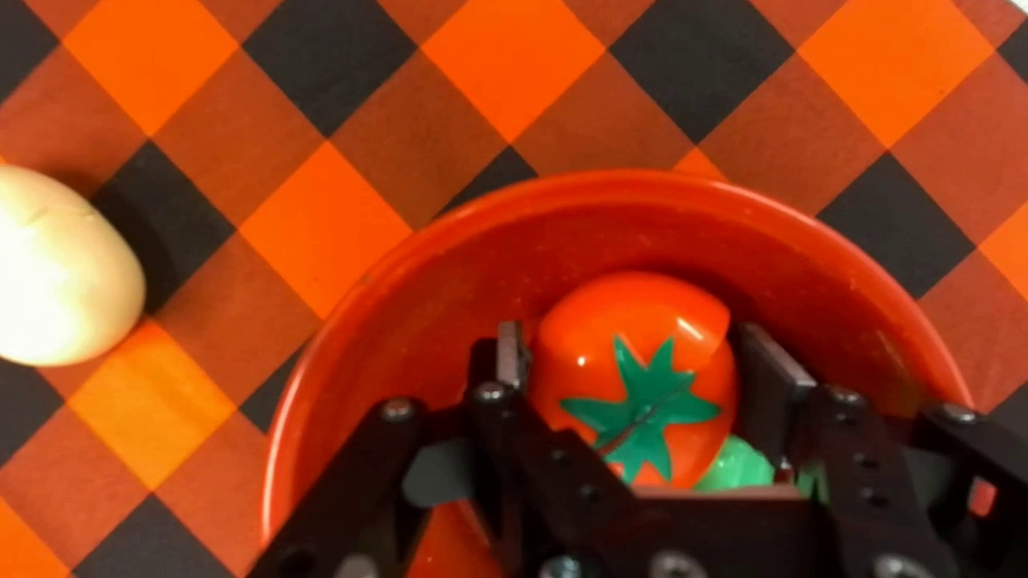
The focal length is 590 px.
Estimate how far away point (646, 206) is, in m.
0.12
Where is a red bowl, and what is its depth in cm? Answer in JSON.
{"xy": [450, 305], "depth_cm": 15.0}
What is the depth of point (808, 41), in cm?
17.3
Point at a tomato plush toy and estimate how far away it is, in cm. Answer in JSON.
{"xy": [634, 380], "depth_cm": 14.2}
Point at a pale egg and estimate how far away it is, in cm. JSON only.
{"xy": [65, 274], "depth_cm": 15.4}
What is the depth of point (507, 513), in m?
0.11
